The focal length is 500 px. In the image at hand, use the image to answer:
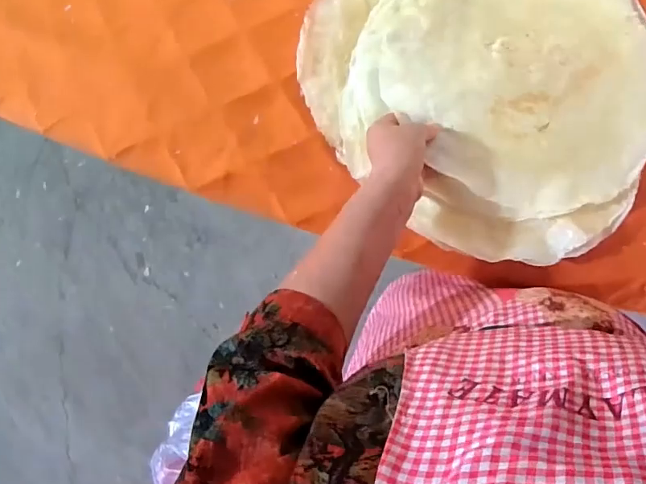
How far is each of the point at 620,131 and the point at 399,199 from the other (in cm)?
32.2

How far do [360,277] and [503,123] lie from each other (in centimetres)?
26.4

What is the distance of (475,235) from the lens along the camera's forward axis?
53.4cm

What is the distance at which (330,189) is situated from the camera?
0.584 m

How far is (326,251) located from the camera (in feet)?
1.439

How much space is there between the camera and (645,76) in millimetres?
529

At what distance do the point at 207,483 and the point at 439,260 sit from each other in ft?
1.340

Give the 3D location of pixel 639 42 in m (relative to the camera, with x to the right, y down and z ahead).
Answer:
(0.419, -0.270, 0.529)

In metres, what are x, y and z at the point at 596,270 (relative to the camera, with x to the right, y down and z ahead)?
(0.351, 0.046, 0.574)

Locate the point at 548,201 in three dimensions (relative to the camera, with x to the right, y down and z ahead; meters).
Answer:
(0.254, -0.044, 0.519)

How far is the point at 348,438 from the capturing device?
11.10 inches

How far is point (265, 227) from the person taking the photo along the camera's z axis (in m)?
1.383

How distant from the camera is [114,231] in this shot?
143.2 cm

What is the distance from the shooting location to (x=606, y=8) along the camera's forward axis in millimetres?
527

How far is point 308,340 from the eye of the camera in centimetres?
38.7
